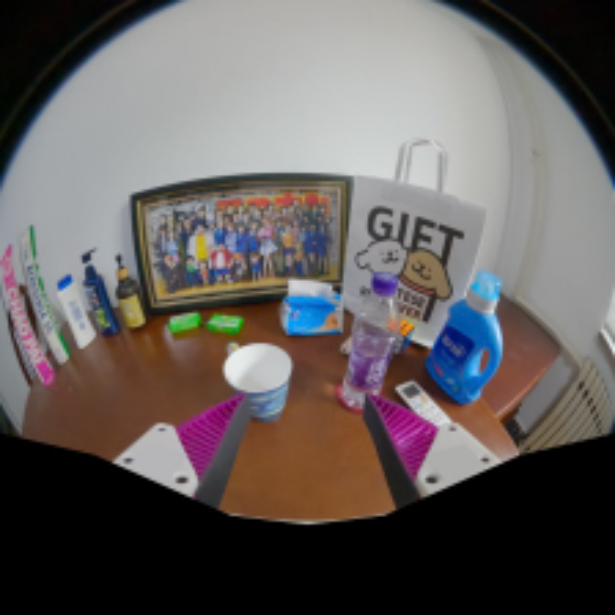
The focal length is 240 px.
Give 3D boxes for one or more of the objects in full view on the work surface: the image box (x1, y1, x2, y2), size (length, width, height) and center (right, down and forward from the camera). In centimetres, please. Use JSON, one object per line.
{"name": "white blue paper cup", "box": [222, 343, 294, 423], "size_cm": [9.6, 9.0, 11.2], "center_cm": [-6.9, 12.5, 35.0]}

